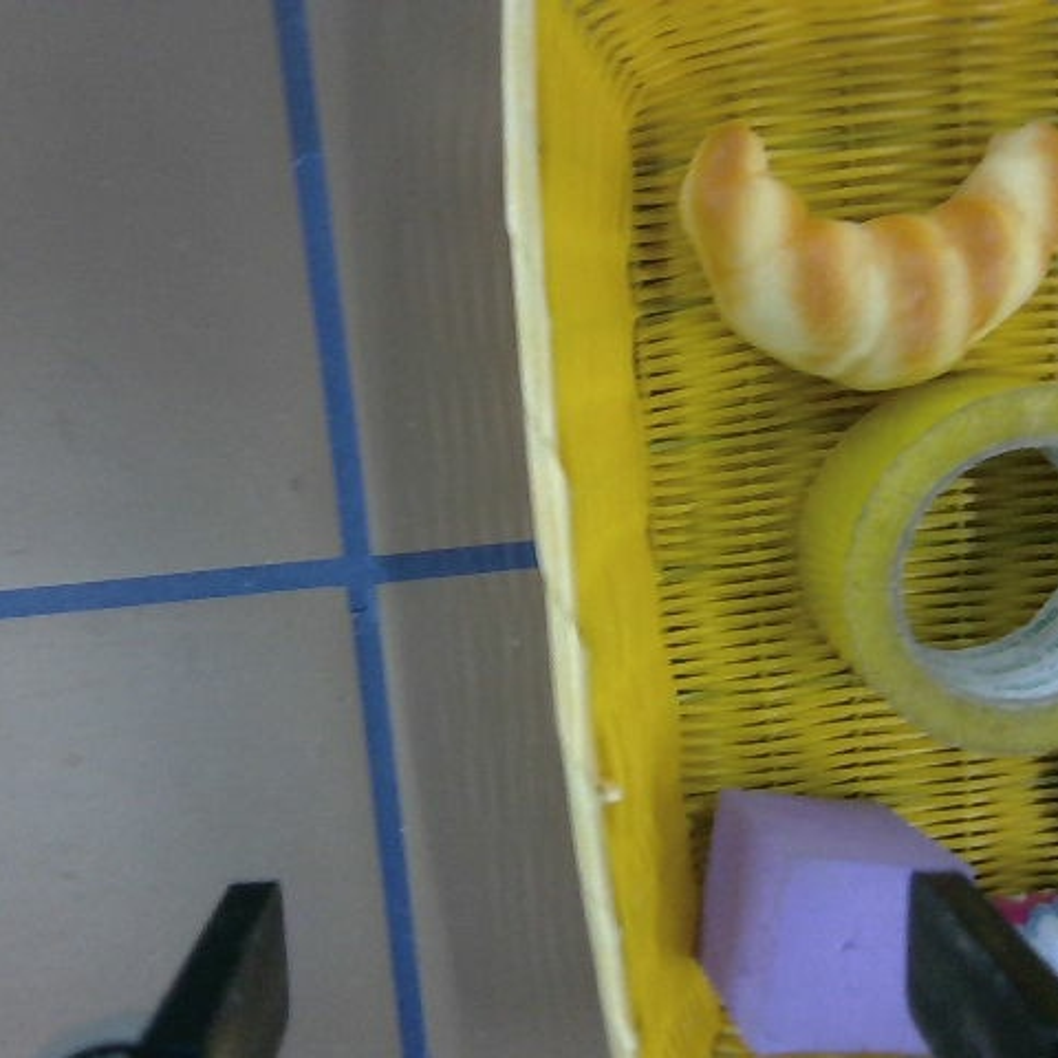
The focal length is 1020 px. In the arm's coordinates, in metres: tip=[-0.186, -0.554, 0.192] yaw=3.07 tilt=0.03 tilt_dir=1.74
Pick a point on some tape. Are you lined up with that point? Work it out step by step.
Tape: at (1008, 569)
Spot straight below the gripper: (559, 690)
Error right in the image ≈ 0.158 m
Error up in the image ≈ 0.015 m
Image right, in the arm's axes = (cos(yaw), sin(yaw)) = (cos(3.07), sin(3.07)) = (-0.997, 0.072)
Image up, in the arm's axes = (-sin(yaw), cos(yaw)) = (-0.072, -0.997)
Move = error right · image right + error up · image up = 0.158 · (-0.997, 0.072) + 0.015 · (-0.072, -0.997) = (-0.159, -0.004) m
Target = tip + move = (-0.186, -0.554) + (-0.159, -0.004) = (-0.345, -0.558) m
Length of the move = √((-0.159)² + (-0.004)²) = 0.159 m
Lined up (within 0.02 m)? 0.159 ≥ 0.02, so no
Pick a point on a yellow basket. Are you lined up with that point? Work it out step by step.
Yellow basket: at (563, 552)
Spot straight below the gripper: (559, 690)
Error right in the image ≈ 0.002 m
Error up in the image ≈ 0.037 m
Image right, in the arm's axes = (cos(yaw), sin(yaw)) = (cos(3.07), sin(3.07)) = (-0.997, 0.072)
Image up, in the arm's axes = (-sin(yaw), cos(yaw)) = (-0.072, -0.997)
Move = error right · image right + error up · image up = 0.002 · (-0.997, 0.072) + 0.037 · (-0.072, -0.997) = (-0.005, -0.037) m
Target = tip + move = (-0.186, -0.554) + (-0.005, -0.037) = (-0.191, -0.591) m
Length of the move = √((-0.005)² + (-0.037)²) = 0.037 m
Lined up (within 0.02 m)? 0.037 ≥ 0.02, so no
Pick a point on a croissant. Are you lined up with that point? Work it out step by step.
Croissant: at (876, 247)
Spot straight below the gripper: (559, 690)
Error right in the image ≈ 0.095 m
Error up in the image ≈ 0.118 m
Image right, in the arm's axes = (cos(yaw), sin(yaw)) = (cos(3.07), sin(3.07)) = (-0.997, 0.072)
Image up, in the arm's axes = (-sin(yaw), cos(yaw)) = (-0.072, -0.997)
Move = error right · image right + error up · image up = 0.095 · (-0.997, 0.072) + 0.118 · (-0.072, -0.997) = (-0.103, -0.111) m
Target = tip + move = (-0.186, -0.554) + (-0.103, -0.111) = (-0.289, -0.665) m
Length of the move = √((-0.103)² + (-0.111)²) = 0.151 m
Lined up (within 0.02 m)? 0.151 ≥ 0.02, so no
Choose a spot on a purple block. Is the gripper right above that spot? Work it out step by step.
Purple block: at (816, 915)
Spot straight below the gripper: (559, 690)
Error right in the image ≈ 0.074 m
Error up in the image ≈ -0.074 m
Image right, in the arm's axes = (cos(yaw), sin(yaw)) = (cos(3.07), sin(3.07)) = (-0.997, 0.072)
Image up, in the arm's axes = (-sin(yaw), cos(yaw)) = (-0.072, -0.997)
Move = error right · image right + error up · image up = 0.074 · (-0.997, 0.072) + (-0.074) · (-0.072, -0.997) = (-0.068, 0.079) m
Target = tip + move = (-0.186, -0.554) + (-0.068, 0.079) = (-0.254, -0.475) m
Length of the move = √((-0.068)² + 0.079²) = 0.104 m
Lined up (within 0.02 m)? 0.104 ≥ 0.02, so no
